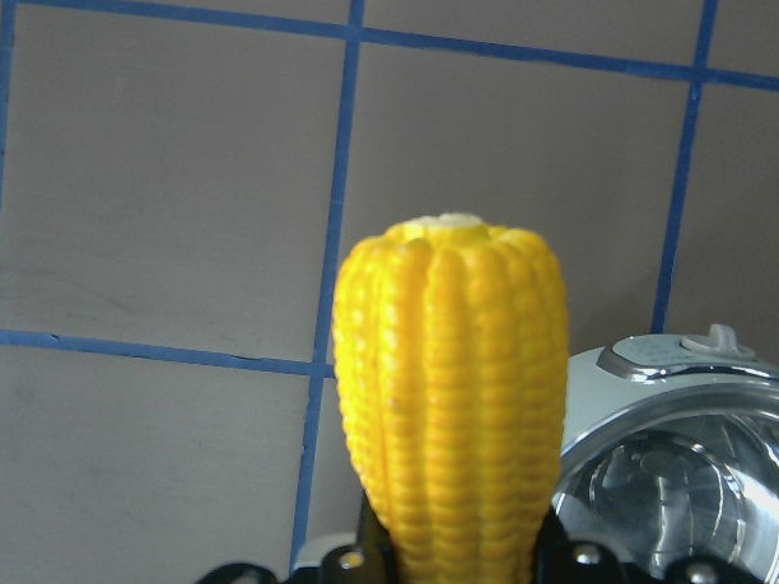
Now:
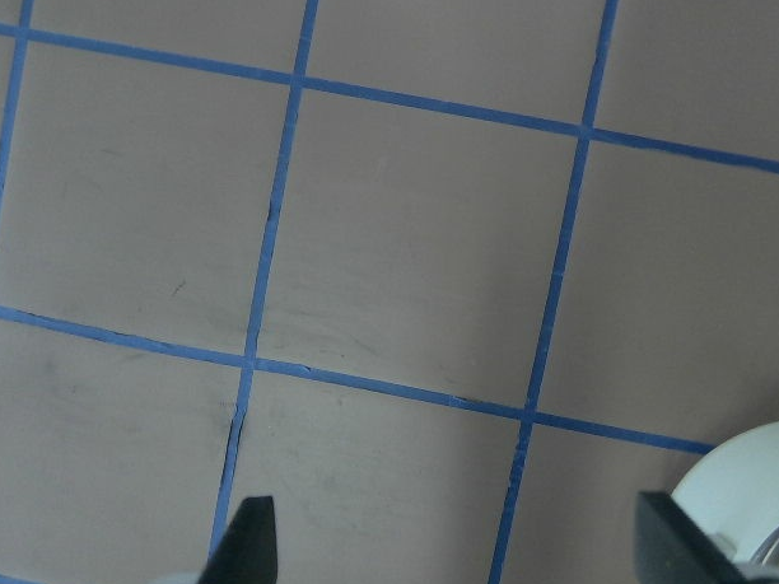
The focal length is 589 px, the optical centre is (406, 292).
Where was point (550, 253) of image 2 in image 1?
[326, 179]
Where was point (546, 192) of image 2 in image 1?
[314, 108]
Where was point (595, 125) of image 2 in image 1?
[364, 24]
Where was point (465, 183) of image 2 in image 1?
[219, 103]
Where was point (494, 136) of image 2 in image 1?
[247, 45]
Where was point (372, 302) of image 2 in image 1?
[123, 251]
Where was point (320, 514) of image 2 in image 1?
[88, 505]
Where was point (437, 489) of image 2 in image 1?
[221, 463]
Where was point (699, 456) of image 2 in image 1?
hidden
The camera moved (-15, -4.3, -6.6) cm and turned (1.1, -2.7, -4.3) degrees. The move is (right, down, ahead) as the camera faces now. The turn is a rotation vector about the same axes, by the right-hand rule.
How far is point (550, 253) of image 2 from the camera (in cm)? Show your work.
Same point in image 1: (326, 179)
Lens distortion: small
Without the rotation = (326, 179) rotated by (-1.1, 2.7, 4.3) degrees = (362, 187)
Disparity in x = 362 - 550 = -188 px
Pixels from centre = 362 - 406 = -44 px
Depth = (focal length * move right - pixels from centre * move ahead) / disparity = (589 * (-15) - (-44) * (-6.6)) / (-188) = (-8835 - 290.4) / (-188) = -9125.4 / (-188) = 48.5 cm
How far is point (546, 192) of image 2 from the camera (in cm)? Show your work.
Same point in image 1: (314, 108)
Lens distortion: small
Without the rotation = (314, 108) rotated by (-1.1, 2.7, 4.3) degrees = (356, 116)
Disparity in x = 356 - 546 = -190 px
Pixels from centre = 356 - 406 = -50 px
Depth = (focal length * move right - pixels from centre * move ahead) / disparity = (589 * (-15) - (-50) * (-6.6)) / (-190) = (-8835 - 330) / (-190) = -9165 / (-190) = 48.2 cm
